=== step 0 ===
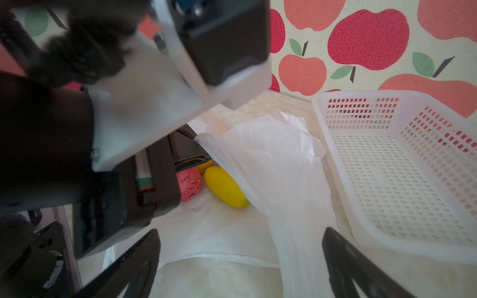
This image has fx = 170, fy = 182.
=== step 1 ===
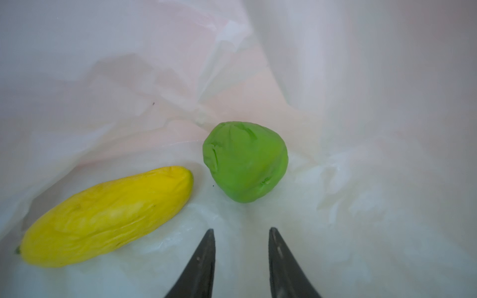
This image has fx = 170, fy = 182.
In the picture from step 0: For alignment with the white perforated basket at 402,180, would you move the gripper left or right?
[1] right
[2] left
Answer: [1] right
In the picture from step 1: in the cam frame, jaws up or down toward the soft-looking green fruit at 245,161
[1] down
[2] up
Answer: [2] up
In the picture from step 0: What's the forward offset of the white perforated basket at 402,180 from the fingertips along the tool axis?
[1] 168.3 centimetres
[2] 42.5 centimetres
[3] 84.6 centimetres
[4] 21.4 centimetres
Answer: [4] 21.4 centimetres
